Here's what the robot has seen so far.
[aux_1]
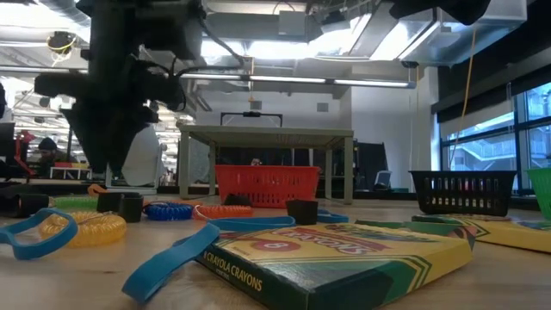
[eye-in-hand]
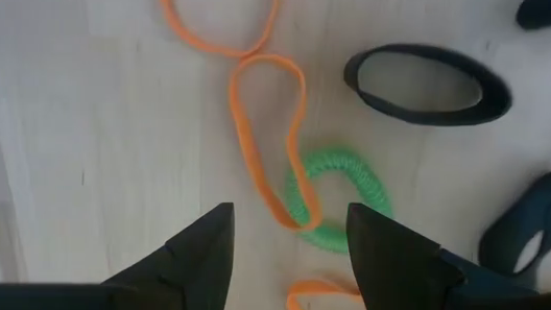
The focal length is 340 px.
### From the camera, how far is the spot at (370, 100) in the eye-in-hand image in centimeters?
12.4 cm

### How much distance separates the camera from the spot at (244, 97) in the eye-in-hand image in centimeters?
13.9 cm

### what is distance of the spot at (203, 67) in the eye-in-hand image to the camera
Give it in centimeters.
13.5 cm

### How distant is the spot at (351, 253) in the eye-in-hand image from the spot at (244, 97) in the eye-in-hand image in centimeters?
7.3 cm

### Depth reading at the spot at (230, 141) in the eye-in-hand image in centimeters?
14.5 cm

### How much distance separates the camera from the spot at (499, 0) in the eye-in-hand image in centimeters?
12.4 cm

